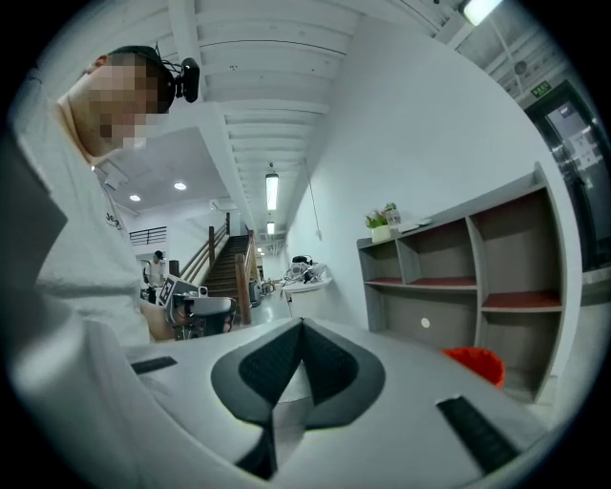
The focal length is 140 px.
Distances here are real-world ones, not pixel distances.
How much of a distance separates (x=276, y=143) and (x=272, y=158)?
0.927 feet

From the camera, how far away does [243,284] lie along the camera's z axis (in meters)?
2.312

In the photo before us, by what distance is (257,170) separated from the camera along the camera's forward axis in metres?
2.194

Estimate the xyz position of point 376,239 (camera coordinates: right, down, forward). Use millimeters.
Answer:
(374, -12, 711)

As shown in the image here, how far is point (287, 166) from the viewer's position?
225.0 centimetres

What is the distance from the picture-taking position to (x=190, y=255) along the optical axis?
2841 millimetres

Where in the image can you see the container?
(474, 364)

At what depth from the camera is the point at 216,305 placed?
21.4 cm

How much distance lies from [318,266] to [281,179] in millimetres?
1856

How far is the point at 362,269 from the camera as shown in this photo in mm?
829

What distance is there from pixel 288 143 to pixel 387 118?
1.537 metres

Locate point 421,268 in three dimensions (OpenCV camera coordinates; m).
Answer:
(0.536, 0.127, 0.554)

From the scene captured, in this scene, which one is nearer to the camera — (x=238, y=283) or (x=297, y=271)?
(x=297, y=271)

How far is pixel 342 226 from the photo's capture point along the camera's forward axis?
1.276 meters

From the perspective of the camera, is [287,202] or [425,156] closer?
[425,156]

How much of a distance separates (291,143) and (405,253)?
6.532ft

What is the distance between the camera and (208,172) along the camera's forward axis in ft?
7.847

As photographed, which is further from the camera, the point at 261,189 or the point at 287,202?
the point at 287,202
